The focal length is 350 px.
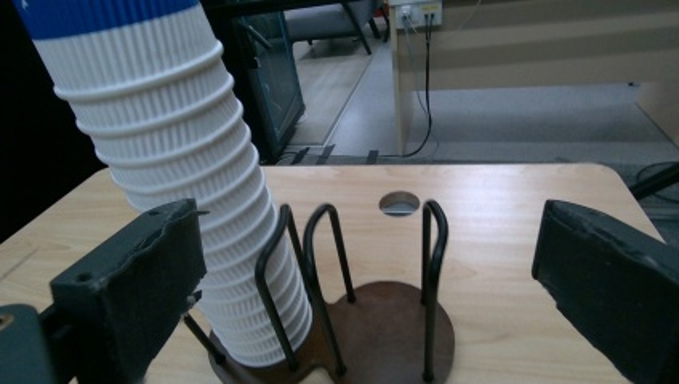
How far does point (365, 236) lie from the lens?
1.285 feet

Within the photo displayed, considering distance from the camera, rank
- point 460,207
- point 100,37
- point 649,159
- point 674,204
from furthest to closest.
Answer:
point 649,159
point 674,204
point 460,207
point 100,37

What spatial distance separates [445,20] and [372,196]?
3.708 ft

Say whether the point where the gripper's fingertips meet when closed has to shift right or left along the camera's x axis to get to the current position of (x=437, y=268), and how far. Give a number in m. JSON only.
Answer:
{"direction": "right", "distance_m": 0.045}

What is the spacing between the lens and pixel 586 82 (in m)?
1.33

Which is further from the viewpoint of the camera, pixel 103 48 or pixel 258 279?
pixel 258 279

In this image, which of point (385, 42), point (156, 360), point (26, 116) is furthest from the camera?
point (385, 42)

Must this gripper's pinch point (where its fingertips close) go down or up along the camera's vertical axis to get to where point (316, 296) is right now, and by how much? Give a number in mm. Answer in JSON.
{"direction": "down", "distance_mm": 53}

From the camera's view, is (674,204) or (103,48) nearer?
(103,48)

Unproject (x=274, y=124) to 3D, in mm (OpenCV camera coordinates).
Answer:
(-318, -347, 1750)

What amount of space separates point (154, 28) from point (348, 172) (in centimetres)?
37.3

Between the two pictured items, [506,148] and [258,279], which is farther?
[506,148]

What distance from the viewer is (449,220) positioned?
39.0cm

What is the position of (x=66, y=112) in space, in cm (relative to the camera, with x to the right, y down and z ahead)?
(-94.3, -27.9, 119.8)

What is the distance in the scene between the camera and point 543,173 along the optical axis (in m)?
0.43

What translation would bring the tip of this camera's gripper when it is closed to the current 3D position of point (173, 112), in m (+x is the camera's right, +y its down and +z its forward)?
(-0.083, -0.044, 0.044)

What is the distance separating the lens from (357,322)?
293 mm

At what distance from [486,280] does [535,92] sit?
2.15 metres

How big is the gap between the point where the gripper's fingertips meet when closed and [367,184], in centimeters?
35.8

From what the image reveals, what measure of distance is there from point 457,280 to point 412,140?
5.122 ft

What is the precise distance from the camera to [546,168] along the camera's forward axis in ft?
1.43

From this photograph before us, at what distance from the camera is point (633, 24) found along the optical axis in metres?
1.19

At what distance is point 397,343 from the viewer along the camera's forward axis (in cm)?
27.3

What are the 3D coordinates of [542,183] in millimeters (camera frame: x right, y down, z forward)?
(245, -12, 414)

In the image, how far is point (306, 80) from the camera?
2.80 metres

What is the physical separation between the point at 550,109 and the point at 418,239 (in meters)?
1.91
